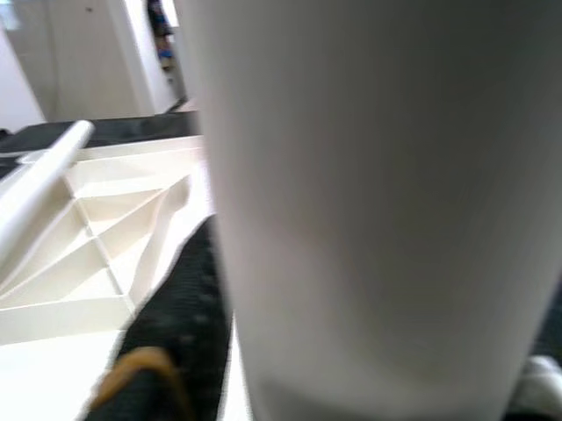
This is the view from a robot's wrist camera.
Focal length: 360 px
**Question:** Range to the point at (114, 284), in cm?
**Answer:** The depth is 27.1 centimeters.

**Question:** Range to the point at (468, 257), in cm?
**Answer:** The depth is 5.2 centimeters.

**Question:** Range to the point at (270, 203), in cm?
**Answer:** The depth is 5.3 centimeters.

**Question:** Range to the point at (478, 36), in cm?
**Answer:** The depth is 4.0 centimeters.

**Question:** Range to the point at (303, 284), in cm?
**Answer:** The depth is 5.7 centimeters.

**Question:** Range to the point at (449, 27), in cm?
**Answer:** The depth is 4.0 centimeters.

